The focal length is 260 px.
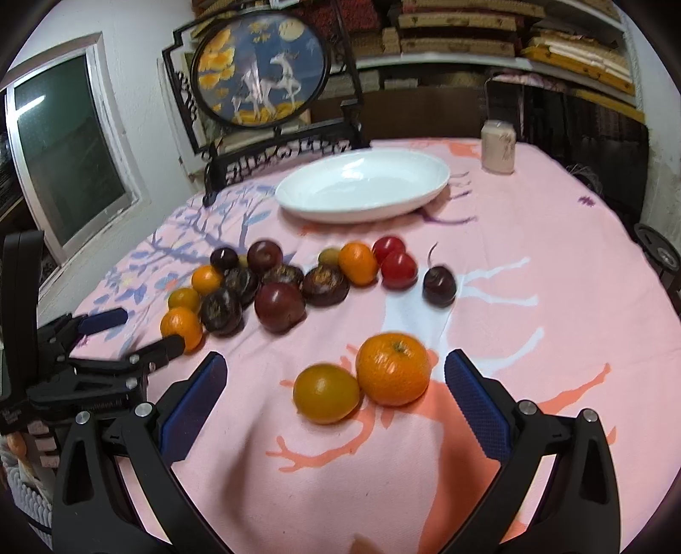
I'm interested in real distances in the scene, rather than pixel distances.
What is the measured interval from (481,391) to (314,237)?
0.848 feet

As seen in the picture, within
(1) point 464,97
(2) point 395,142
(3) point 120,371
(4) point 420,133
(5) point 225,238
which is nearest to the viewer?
(3) point 120,371

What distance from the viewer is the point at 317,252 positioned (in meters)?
0.283

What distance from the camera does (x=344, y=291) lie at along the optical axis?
0.219 m

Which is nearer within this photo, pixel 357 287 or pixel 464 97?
pixel 357 287

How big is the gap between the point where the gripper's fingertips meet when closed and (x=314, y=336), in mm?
71

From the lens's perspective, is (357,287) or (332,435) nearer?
(332,435)

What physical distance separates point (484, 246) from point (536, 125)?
274.8cm

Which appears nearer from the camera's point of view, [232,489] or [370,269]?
[232,489]

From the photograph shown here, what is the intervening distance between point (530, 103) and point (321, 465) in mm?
2939

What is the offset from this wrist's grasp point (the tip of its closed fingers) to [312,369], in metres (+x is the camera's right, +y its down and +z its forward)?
(-0.015, 0.015, 0.013)

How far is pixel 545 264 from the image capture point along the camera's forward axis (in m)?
0.193

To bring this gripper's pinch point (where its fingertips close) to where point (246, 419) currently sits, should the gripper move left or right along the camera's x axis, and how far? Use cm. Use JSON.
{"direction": "left", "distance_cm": 6.1}

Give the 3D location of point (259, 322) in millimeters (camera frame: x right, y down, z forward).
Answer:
(-67, 38, 218)

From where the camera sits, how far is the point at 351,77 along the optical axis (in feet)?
1.462

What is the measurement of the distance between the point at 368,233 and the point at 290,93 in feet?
1.349

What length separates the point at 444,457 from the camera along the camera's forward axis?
0.110 m

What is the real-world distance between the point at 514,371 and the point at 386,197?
27.5 centimetres

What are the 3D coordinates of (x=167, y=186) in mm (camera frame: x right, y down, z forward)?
(-948, -515, 1180)

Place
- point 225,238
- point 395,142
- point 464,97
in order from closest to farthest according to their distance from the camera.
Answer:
point 225,238 → point 395,142 → point 464,97

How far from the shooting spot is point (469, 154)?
469 millimetres

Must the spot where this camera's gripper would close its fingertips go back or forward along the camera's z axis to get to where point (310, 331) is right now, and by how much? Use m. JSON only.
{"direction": "forward", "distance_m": 0.073}

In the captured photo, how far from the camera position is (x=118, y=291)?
1.074 feet

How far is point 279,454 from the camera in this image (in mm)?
127

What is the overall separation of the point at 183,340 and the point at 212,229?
11.48 inches

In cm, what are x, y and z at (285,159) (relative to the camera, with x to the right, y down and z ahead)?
(-11.9, -27.5, 55.5)

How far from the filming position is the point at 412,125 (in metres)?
1.030
